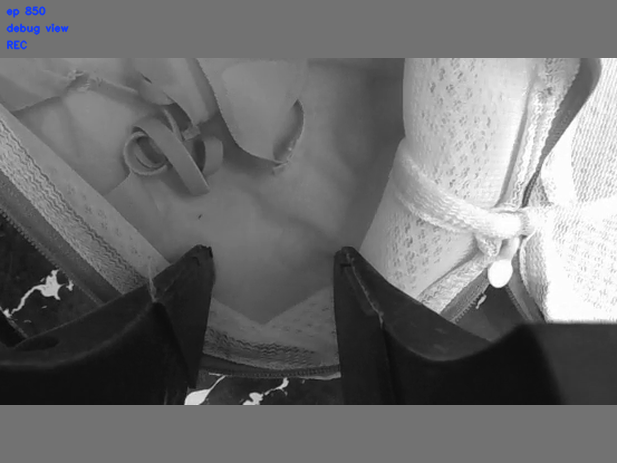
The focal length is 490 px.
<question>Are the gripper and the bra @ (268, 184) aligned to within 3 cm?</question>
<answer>Yes.</answer>
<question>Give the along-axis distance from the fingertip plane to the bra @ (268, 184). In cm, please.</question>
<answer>About 1.7 cm.</answer>
